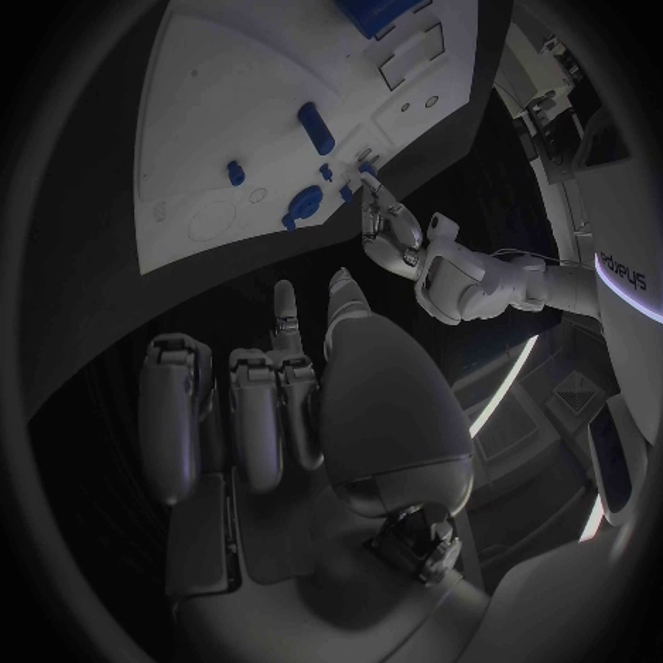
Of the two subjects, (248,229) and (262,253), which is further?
(262,253)

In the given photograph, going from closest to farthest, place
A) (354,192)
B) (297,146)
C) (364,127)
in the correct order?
(297,146) → (364,127) → (354,192)

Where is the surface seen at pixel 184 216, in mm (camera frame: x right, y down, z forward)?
(-151, -94, 146)

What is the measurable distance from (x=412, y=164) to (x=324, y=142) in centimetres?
40.4

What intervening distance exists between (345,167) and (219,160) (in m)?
0.215

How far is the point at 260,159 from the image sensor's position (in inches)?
5.47

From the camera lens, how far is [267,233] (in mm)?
324

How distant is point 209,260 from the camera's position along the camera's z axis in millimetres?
262

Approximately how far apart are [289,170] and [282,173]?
0.40 inches

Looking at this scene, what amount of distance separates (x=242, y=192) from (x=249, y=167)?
0.050 metres

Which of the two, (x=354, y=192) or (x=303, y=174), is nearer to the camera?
(x=303, y=174)

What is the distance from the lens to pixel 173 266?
0.663ft

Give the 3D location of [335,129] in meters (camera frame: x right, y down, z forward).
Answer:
(0.005, -0.187, 0.171)

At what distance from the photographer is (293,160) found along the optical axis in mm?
180

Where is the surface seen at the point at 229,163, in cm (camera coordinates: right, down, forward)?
(-8.4, -11.2, 12.0)

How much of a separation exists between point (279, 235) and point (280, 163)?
208 millimetres

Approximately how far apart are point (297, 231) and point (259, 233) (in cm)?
12.7

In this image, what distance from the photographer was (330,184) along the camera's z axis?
0.286 metres

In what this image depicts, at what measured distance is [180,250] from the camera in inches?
7.20

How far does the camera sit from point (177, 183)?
97mm

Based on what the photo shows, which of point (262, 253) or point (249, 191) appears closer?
point (249, 191)

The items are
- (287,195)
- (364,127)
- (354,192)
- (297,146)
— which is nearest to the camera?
(297,146)

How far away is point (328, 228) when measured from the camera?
20.63 inches
